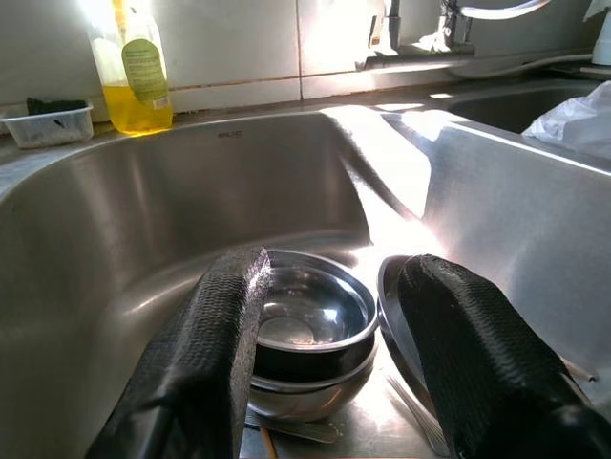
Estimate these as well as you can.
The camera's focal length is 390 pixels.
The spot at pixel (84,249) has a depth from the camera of 15in.
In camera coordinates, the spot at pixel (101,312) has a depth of 15in.
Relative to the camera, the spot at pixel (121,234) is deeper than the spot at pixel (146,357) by 14in.
